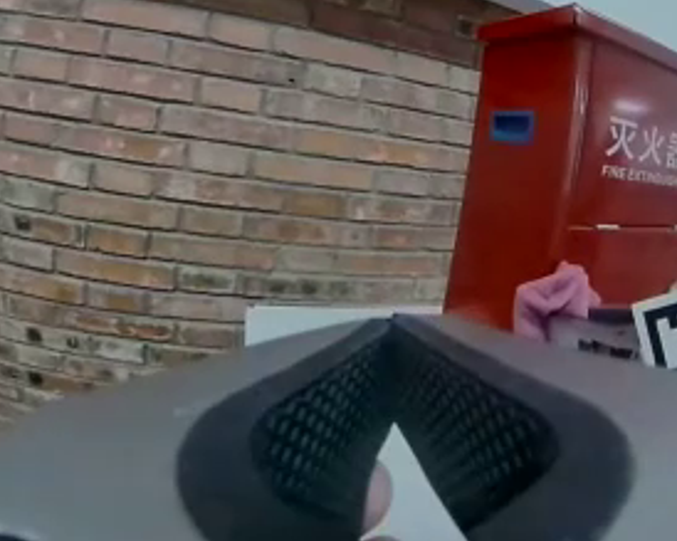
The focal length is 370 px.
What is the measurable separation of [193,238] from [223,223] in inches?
2.47

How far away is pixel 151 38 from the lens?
540 millimetres

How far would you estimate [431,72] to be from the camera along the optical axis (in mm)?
659

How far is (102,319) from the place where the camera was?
73.3 centimetres

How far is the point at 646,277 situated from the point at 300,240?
580 millimetres

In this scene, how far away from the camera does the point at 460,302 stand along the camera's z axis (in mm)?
515

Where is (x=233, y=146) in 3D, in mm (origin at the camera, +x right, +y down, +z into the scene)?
(-195, -213, 647)

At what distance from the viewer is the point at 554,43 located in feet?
0.962

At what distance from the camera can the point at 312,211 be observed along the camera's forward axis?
2.378ft

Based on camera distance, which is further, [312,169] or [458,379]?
[312,169]

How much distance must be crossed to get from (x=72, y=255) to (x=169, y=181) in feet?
0.811

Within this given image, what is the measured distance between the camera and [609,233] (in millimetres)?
355

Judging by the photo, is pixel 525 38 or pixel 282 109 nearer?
pixel 525 38

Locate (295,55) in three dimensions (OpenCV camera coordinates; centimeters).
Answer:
(-8.9, -38.0, 59.8)

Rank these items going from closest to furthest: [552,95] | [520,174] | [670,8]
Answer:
1. [552,95]
2. [520,174]
3. [670,8]

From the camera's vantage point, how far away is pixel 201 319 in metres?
0.768

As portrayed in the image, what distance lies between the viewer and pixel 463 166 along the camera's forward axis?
0.756 metres

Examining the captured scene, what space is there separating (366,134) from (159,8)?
455 millimetres

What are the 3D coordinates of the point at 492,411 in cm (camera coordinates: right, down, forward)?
(3.2, 3.2, 7.9)

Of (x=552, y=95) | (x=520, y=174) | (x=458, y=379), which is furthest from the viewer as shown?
(x=520, y=174)

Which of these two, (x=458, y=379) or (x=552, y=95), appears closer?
(x=458, y=379)

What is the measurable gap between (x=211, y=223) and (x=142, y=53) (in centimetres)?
33.4

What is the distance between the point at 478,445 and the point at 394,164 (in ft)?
2.256
